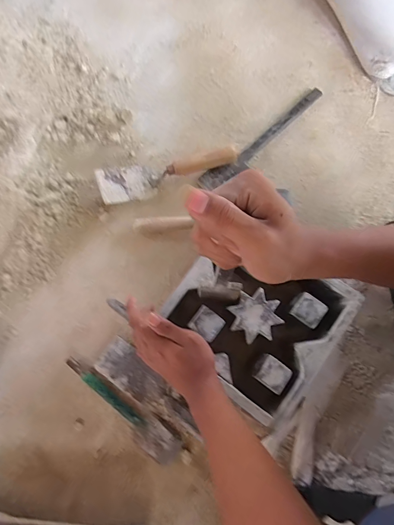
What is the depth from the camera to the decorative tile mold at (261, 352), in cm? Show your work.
Edge pixels: (190, 269), (322, 365)
Physical size across the line of sight ≈ 24.0 cm
Size in the image = √((322 - 190)² + (365 - 269)²) = 163 px
Focal length ≈ 330 px
Depth = focal length × physical size / size in the image = 330 × 24.0 / 163 = 48.6 cm
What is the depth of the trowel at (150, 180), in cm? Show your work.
Edge pixels: (96, 183), (237, 158)
Physical size across the line of sight ≈ 27.3 cm
Size in the image = √((237 - 96)² + (183 - 158)²) = 143 px
Depth = focal length × physical size / size in the image = 330 × 27.3 / 143 = 63.0 cm
